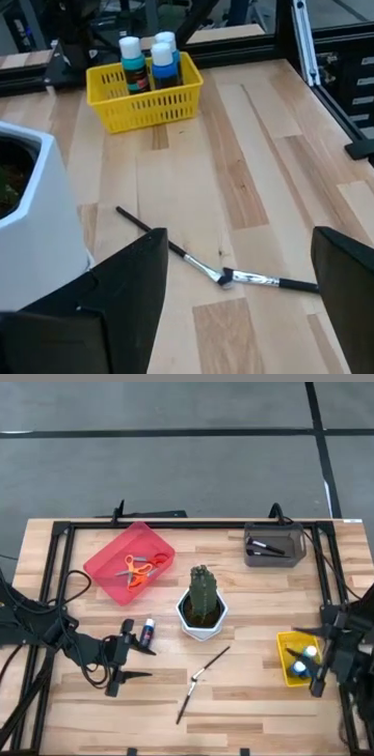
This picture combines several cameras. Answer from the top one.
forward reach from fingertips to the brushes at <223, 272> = 0.17 m
